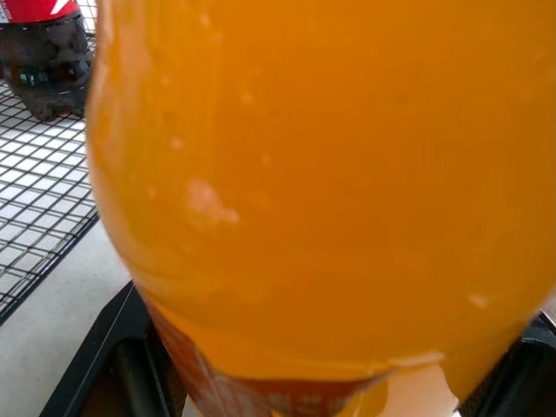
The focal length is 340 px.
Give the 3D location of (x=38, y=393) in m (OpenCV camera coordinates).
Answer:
(-0.086, 0.066, 0.121)

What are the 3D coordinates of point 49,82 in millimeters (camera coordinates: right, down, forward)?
(-148, -82, 219)

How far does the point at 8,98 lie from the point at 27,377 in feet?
0.805

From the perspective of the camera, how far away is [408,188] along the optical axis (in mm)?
56

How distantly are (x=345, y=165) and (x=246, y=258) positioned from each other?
0.076ft

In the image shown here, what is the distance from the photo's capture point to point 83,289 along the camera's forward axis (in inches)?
6.01

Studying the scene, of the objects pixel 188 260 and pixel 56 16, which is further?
pixel 56 16

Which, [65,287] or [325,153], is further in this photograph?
[65,287]

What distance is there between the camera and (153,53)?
6.0 centimetres

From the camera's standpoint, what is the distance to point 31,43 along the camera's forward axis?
202 millimetres

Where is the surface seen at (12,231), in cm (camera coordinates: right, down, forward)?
(-13.9, 1.1, 17.7)

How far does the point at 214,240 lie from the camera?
6.2 centimetres

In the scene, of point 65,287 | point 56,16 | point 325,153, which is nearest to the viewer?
point 325,153

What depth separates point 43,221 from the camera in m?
0.183

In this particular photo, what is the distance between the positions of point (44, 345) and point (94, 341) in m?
0.105

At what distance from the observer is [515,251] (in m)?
0.063

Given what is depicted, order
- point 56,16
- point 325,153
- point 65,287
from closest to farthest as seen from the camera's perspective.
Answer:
point 325,153 → point 65,287 → point 56,16

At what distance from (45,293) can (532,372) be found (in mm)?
175

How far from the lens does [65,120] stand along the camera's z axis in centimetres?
25.3

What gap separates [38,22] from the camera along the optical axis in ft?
0.658

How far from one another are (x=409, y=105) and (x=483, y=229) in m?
0.028
